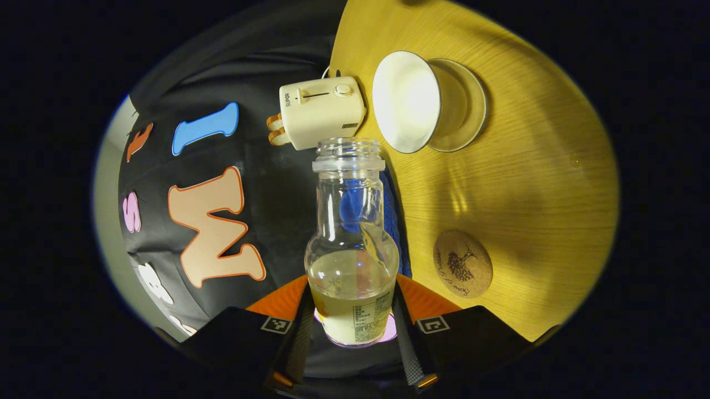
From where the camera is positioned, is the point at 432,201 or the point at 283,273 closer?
the point at 432,201

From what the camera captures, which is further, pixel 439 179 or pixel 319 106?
pixel 319 106

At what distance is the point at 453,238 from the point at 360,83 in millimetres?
383

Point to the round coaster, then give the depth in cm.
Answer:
(463, 264), 13.9 cm

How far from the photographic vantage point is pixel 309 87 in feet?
0.893

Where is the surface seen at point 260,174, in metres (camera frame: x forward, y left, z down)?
(0.439, 0.260, -0.087)

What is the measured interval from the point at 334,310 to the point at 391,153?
0.754ft

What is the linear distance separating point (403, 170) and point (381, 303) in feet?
0.600

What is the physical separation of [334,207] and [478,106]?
0.128 m

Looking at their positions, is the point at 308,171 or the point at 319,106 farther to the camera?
the point at 308,171

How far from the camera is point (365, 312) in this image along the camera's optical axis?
0.090m

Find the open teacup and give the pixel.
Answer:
[407,101]

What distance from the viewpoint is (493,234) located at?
0.104 metres

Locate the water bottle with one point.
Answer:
[351, 250]

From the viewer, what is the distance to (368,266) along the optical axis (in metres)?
0.092

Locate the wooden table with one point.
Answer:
(533, 183)

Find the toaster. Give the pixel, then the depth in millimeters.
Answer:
(320, 110), 287 millimeters

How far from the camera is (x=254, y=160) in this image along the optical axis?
1.446 feet

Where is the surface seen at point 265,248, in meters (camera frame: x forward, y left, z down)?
(0.438, 0.250, 0.147)

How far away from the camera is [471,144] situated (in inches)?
4.33

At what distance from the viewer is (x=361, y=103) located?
29.9 centimetres

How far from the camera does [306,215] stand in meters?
0.477
